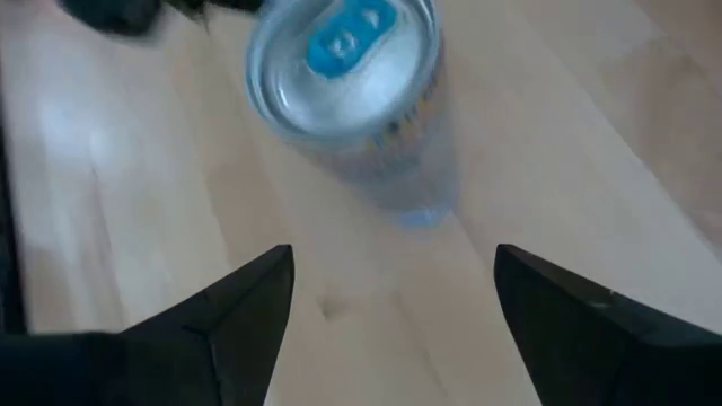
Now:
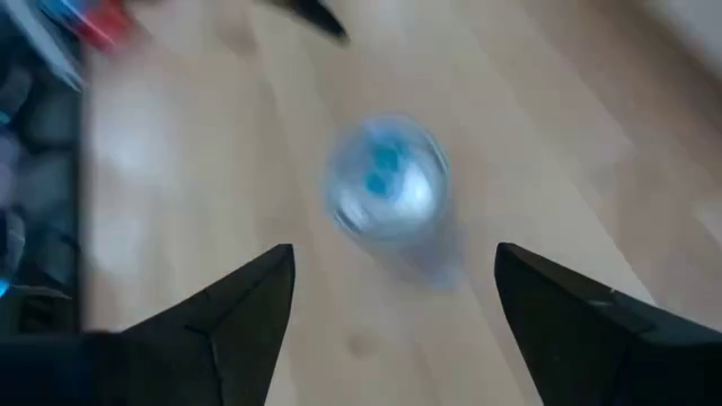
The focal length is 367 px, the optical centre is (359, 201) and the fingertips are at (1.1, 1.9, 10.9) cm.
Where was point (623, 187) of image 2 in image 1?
[641, 84]
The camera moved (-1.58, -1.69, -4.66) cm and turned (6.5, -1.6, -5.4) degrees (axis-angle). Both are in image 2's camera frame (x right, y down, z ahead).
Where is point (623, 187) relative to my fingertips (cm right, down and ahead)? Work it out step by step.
In image 1: (641, 84)
Lens distortion: small
Corrected for the turn = (641, 84) rotated by (-6.5, 1.6, 5.4) degrees = (658, 153)
Disparity in x = 658 − 623 = 35 px
Pixels from centre = 658 − 359 = 299 px
Depth = (focal length × move right − pixels from centre × move ahead) ÷ disparity = (367 × (-1.58) − 299 × (-4.66)) ÷ 35 = (-579.86 − (-1393.34)) ÷ 35 = 813.48 ÷ 35 = 23.2 cm
Right of the camera ≈ 16.9 cm
Down from the camera ≈ -0.9 cm
Offset = (right, down, depth) − fingertips = (16.9, -0.9, 23.2) − (1.1, 1.9, 10.9) = (15.8, -2.8, 12.3) cm
Is that point where the fingertips would close? no
